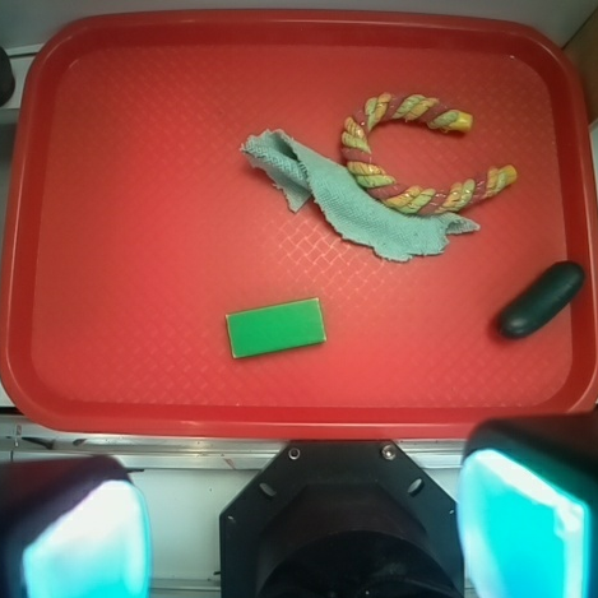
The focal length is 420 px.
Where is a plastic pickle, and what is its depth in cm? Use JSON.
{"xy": [541, 299], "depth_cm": 28.0}
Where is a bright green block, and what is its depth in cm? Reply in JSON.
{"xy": [276, 328], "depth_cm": 27.9}
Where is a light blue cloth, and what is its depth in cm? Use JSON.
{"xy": [341, 191], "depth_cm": 28.3}
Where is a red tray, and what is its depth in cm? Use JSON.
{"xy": [124, 191], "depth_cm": 29.5}
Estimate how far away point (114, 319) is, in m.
0.288
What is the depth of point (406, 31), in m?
0.307
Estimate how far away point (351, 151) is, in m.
0.290
